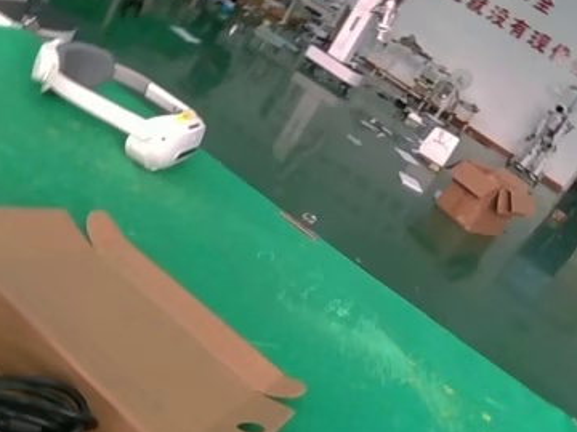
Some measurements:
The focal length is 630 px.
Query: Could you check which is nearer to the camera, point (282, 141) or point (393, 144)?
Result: point (282, 141)
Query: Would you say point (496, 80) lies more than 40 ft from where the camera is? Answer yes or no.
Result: no
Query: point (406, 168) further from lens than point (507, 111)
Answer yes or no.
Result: no
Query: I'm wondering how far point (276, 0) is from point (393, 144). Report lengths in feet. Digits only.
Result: 7.3
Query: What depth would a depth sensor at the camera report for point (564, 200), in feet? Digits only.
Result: 20.6
